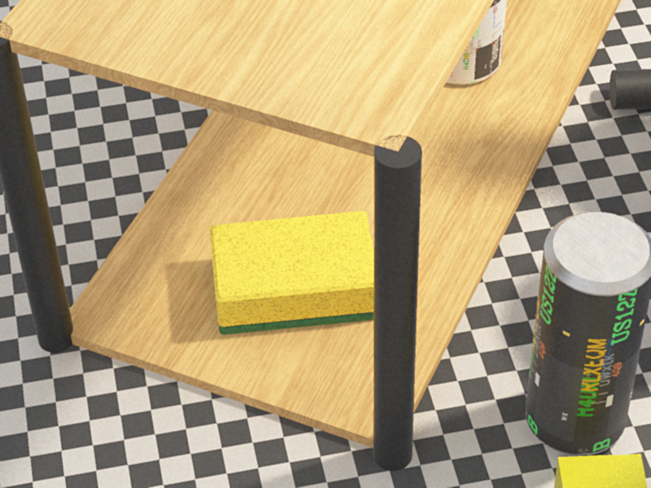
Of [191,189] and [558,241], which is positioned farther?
[191,189]

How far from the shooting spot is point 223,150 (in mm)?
1003

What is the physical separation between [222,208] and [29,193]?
175mm

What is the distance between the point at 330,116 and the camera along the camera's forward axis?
71.0 centimetres

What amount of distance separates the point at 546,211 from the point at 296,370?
7.58 inches

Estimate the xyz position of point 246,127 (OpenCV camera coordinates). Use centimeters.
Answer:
(-4.9, -7.2, 101.7)

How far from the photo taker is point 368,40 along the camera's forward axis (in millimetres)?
745

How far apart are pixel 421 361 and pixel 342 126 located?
0.219 m

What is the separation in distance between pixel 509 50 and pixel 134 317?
12.51 inches

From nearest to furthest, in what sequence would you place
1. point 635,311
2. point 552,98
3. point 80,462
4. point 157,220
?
1. point 635,311
2. point 80,462
3. point 157,220
4. point 552,98

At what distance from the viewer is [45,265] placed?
2.806ft

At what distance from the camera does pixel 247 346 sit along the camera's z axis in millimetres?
896

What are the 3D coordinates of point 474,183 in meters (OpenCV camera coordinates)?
(0.089, -0.036, 0.979)

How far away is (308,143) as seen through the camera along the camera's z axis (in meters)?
1.006

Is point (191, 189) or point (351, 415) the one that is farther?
point (191, 189)

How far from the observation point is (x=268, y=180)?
985mm

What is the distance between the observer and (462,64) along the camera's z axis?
1.022 metres
